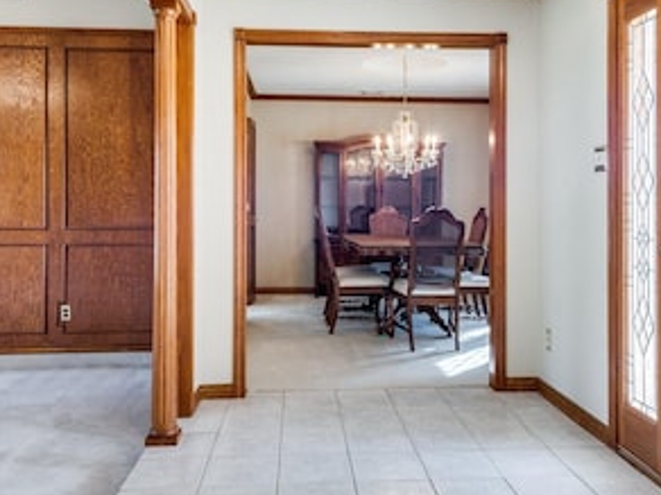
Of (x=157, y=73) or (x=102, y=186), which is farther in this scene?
(x=102, y=186)

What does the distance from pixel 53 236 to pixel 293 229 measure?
3.77m

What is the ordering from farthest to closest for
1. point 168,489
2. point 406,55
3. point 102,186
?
point 406,55, point 102,186, point 168,489

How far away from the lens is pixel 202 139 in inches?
143

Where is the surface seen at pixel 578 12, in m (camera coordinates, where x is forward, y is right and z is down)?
(3.24, 1.35, -1.28)

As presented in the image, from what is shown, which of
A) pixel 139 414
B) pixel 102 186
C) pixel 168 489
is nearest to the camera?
pixel 168 489

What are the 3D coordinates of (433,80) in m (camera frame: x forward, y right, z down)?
(6.94, 1.19, -1.94)

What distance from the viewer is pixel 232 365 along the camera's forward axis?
3.76m

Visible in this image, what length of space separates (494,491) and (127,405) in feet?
7.28

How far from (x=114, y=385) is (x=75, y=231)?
117cm

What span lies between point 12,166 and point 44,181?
0.81 ft

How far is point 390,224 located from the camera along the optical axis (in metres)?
7.52

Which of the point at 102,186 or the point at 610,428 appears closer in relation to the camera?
the point at 610,428

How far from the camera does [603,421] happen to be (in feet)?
10.1

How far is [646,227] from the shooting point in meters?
2.72

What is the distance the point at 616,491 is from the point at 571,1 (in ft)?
8.14

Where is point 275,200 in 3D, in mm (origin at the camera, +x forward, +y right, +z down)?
(7942, -706, -634)

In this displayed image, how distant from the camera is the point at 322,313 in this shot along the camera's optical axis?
6.65 meters

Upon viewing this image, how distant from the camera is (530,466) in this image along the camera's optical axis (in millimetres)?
2792

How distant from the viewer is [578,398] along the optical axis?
11.0 ft

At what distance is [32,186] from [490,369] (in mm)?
3470

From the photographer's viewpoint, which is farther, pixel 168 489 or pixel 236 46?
pixel 236 46

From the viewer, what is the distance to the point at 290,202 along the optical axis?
313 inches
